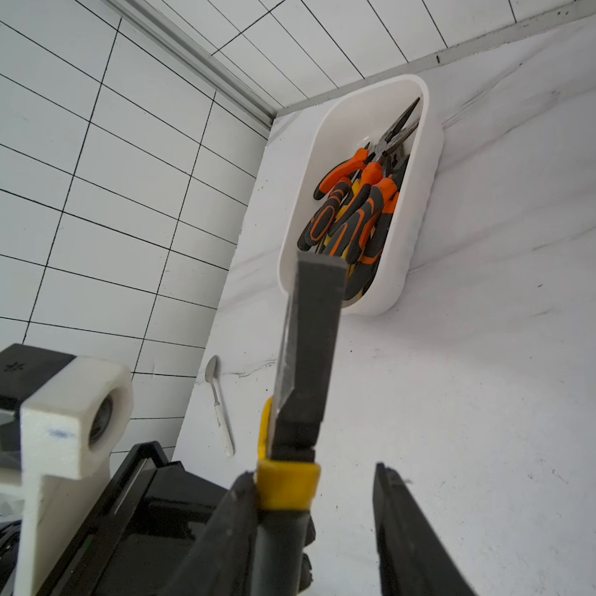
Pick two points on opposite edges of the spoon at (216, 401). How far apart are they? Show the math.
Actual size ≈ 15.7 cm
Edge pixels: (210, 357), (225, 452)
Size in pixels = √((225 - 210)² + (452 - 357)²) = 96 px
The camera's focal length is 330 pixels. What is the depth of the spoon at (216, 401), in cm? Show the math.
Depth = focal length · actual size / size in pixels = 330 · 15.7 / 96 = 54.0 cm
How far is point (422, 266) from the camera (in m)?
0.36
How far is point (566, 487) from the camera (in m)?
0.24
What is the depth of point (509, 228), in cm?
30.3
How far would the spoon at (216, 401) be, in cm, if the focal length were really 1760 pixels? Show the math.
Depth = focal length · actual size / size in pixels = 1760 · 15.7 / 96 = 287.8 cm
